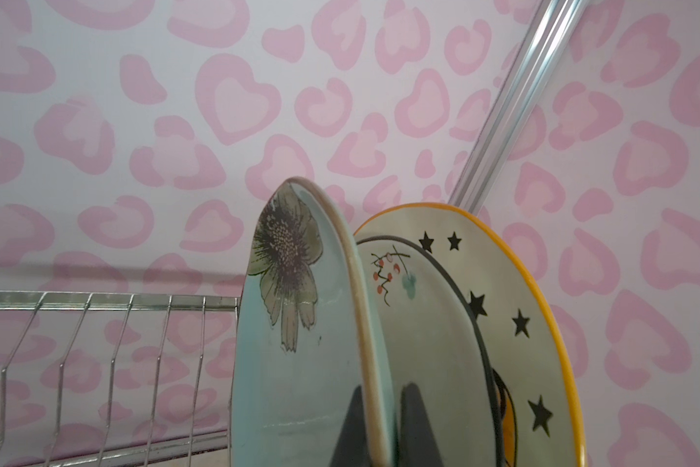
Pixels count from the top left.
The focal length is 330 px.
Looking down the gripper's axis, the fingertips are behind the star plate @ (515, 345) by 4.8 centimetres.
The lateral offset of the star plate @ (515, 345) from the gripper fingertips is 6.3 centimetres to the right.
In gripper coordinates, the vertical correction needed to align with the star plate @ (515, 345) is 2.9 centimetres down.
